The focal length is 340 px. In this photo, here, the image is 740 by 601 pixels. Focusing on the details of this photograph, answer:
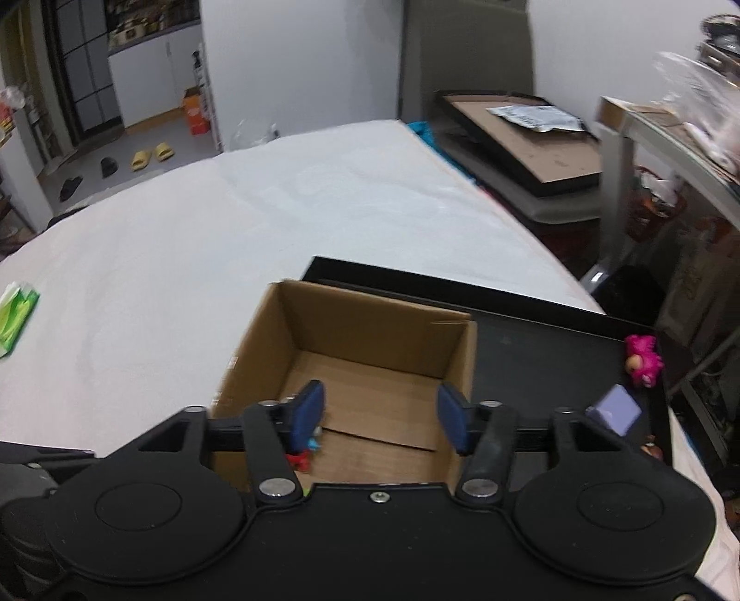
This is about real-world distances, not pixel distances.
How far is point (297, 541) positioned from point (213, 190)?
581 mm

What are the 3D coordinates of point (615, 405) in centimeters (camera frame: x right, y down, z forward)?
(20.9, 8.9, 24.4)

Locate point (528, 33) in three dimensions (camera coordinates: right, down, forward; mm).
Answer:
(424, -775, 684)

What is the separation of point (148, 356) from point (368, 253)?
0.929ft

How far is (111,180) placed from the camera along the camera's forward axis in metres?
1.430

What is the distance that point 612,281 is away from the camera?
63.8 centimetres

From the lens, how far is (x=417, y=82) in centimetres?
68.7

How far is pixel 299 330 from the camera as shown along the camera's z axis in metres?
0.290

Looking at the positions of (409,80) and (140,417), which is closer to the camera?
(140,417)

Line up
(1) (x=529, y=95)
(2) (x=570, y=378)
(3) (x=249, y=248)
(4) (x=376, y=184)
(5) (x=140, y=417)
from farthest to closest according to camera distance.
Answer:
(1) (x=529, y=95), (4) (x=376, y=184), (3) (x=249, y=248), (2) (x=570, y=378), (5) (x=140, y=417)

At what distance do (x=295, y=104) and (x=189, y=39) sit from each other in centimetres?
135.2

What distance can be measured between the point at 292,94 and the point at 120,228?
45.88 inches

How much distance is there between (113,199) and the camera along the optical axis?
20.07 inches

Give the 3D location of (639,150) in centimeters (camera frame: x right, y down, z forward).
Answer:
(61.6, -36.7, 58.2)

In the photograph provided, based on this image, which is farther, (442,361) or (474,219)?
(474,219)

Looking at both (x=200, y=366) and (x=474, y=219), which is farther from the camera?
(x=474, y=219)

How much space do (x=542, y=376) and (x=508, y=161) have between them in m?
0.426

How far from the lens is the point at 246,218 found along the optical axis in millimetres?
456

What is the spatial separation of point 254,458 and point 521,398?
0.285 m

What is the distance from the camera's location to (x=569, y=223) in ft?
1.786

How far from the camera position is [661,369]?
0.273 metres

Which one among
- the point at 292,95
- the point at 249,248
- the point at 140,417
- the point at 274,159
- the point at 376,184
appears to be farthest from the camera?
the point at 292,95

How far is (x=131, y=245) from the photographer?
1.384 feet
